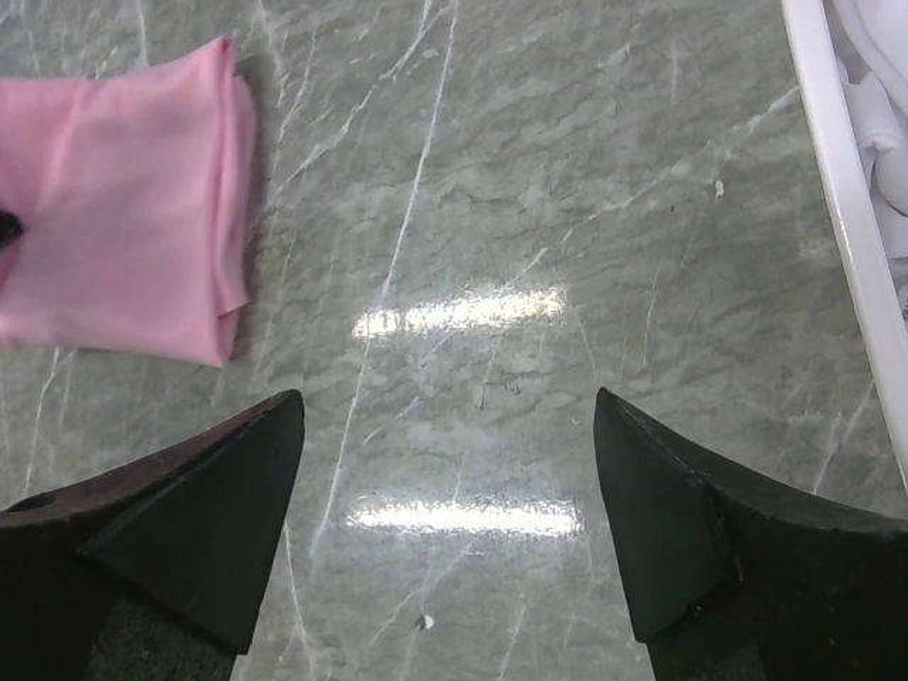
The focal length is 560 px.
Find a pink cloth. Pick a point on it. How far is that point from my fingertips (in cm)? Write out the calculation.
Where the fingertips would meet: pixel (445, 407), depth ≈ 14.9 cm
Pink cloth: pixel (124, 170), depth ≈ 37.8 cm
Ahead = object depth - fingertip depth = 37.8 - 14.9 = 22.9 cm
Right of the fingertips ≈ -22.8 cm
Down from the fingertips ≈ -13.3 cm
Total distance = sqrt(ahead^2 + right^2 + down^2) = sqrt(22.9^2 + (-22.8)^2 + (-13.3)^2) = 34.9 cm
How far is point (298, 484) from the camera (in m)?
0.337
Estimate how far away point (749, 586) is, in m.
0.066
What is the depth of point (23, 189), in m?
0.406
